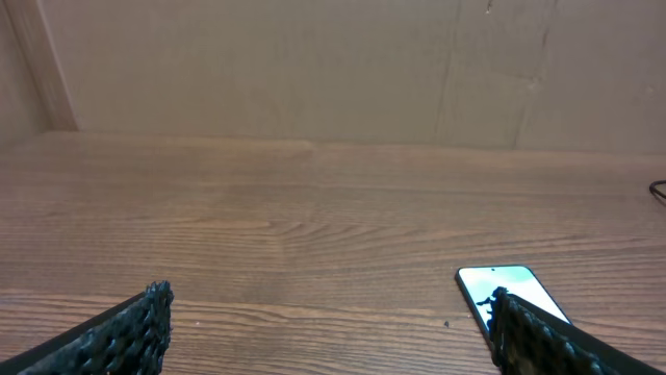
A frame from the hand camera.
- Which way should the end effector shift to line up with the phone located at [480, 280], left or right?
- Right.
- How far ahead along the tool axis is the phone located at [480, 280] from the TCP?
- ~17.7 centimetres.
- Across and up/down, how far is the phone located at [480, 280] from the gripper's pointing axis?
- Right by 13.9 centimetres and down by 14.7 centimetres.
